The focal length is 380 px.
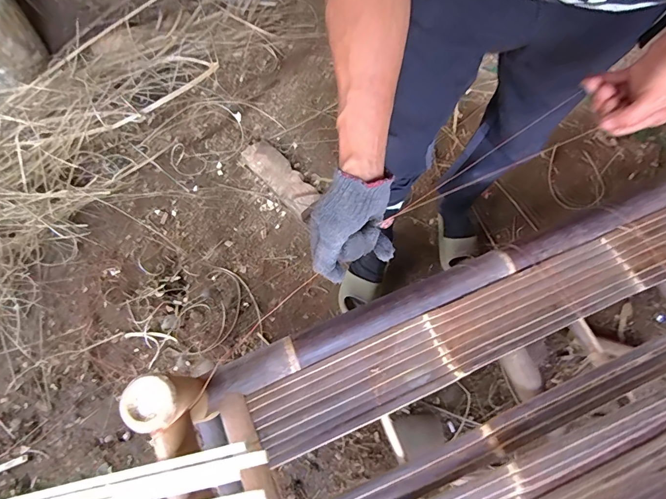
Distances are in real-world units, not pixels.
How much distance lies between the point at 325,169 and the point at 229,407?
0.81 m

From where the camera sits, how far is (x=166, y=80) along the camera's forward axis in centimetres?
127.2

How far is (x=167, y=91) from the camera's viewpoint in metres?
1.27

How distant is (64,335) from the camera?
3.322 ft

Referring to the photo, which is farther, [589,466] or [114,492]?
[589,466]

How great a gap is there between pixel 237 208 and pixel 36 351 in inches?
26.01

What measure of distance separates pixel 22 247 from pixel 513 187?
1490mm

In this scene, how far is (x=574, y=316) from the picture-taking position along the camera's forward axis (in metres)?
0.72

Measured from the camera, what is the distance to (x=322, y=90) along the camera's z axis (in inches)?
52.52

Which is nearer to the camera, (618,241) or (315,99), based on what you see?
(618,241)

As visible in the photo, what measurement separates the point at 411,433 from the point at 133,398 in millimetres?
674

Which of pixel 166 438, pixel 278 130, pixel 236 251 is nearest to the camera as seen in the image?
pixel 166 438

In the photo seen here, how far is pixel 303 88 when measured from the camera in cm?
134.2

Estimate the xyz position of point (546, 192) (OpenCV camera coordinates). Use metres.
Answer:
(0.675, -0.181, 1.228)

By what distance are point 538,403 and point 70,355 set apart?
1.11 m

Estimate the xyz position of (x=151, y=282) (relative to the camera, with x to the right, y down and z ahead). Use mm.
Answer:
(-524, 96, 1086)

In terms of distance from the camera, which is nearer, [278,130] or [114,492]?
[114,492]

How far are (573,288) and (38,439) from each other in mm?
1273

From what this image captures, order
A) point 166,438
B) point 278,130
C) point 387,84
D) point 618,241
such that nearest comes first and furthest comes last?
1. point 387,84
2. point 166,438
3. point 618,241
4. point 278,130

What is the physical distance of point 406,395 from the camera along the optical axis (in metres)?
0.68

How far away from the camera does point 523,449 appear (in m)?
0.63

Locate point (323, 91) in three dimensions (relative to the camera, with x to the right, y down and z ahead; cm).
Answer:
(-3.5, -54.4, 133.1)

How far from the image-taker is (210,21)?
1.37 meters
